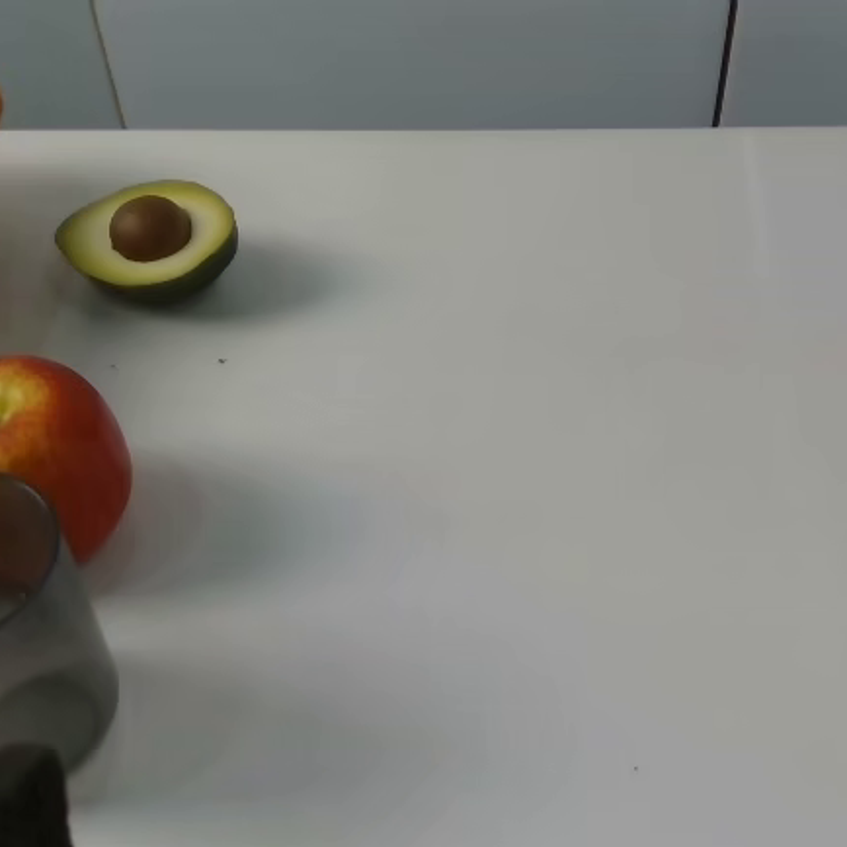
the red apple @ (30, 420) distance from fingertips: 342 mm
